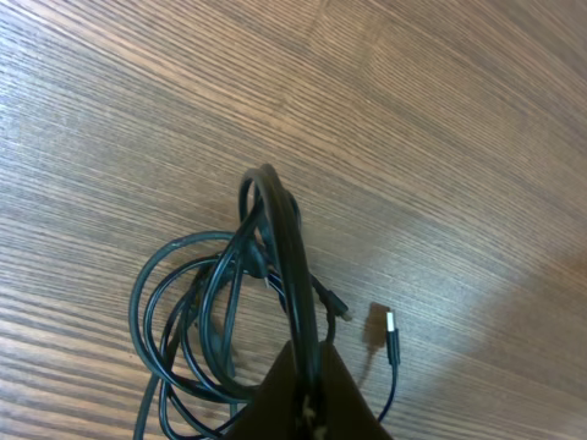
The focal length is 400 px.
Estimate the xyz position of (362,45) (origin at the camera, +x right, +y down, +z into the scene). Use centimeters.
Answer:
(4.2, -10.5, 23.6)

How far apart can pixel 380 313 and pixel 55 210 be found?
0.194 m

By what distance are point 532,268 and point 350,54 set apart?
213 millimetres

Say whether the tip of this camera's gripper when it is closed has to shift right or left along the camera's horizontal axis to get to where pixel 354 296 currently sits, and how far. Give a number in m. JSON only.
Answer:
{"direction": "right", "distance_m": 0.035}

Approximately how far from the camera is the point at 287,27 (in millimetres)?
222

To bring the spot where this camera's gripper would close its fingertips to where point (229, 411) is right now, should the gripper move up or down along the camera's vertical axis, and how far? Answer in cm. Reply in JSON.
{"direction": "down", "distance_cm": 7.7}

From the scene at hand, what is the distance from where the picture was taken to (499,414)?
0.300 meters

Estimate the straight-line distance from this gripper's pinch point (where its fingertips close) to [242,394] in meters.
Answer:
0.145

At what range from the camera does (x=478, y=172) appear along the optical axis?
0.271 metres

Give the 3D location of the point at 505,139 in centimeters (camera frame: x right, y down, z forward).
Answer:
(15.3, -5.8, 27.6)

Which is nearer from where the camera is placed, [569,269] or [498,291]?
[498,291]

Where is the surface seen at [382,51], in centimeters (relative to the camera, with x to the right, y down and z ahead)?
(5.5, -10.3, 24.0)

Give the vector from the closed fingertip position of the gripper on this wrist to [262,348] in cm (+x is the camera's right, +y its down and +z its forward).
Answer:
(-2.2, 4.2, 13.9)

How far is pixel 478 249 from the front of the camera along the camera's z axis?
278 millimetres

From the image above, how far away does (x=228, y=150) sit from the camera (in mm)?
218

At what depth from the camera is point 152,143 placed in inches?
8.11

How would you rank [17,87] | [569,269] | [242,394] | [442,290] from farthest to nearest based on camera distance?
1. [569,269]
2. [442,290]
3. [242,394]
4. [17,87]

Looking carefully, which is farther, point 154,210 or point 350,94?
point 350,94

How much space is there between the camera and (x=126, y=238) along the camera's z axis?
0.678 ft

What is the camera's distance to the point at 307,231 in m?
0.236

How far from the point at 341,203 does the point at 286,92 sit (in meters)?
0.072

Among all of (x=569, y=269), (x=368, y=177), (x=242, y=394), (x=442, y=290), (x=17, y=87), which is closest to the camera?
(x=17, y=87)

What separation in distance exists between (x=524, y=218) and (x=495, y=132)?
7.0 centimetres

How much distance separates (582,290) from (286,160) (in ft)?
0.908

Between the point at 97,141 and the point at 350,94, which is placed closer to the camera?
the point at 97,141

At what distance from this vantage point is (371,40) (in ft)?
0.779

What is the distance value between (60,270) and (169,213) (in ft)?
0.190
